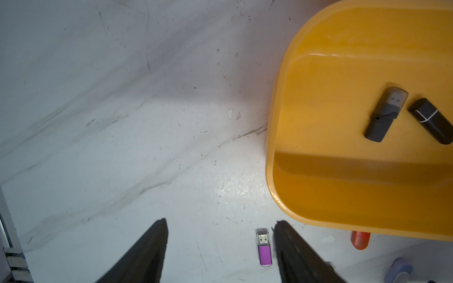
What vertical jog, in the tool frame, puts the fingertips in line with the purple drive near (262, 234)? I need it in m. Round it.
It's 0.12m down in the gripper's frame.
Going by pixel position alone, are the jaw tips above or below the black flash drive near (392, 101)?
The jaw tips appear below the black flash drive near (392, 101) in the photo.
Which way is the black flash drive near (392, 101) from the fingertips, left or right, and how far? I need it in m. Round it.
Around 0.18m right.
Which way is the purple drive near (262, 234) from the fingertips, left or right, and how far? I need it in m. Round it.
Around 0.05m right.
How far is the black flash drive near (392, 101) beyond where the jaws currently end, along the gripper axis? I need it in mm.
101mm more.
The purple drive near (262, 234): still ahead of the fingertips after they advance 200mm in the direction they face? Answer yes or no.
no
